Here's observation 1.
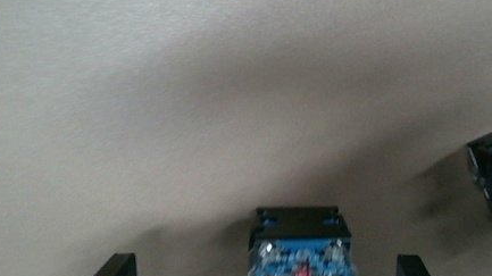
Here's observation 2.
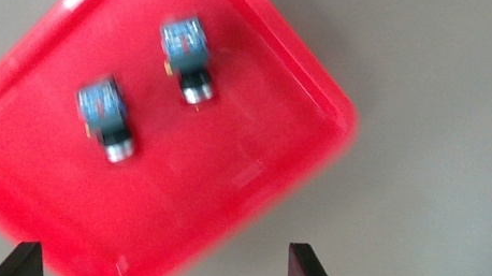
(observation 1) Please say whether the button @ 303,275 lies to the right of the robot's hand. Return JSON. {"answer": true}
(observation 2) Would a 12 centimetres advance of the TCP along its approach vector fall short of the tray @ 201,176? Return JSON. {"answer": true}
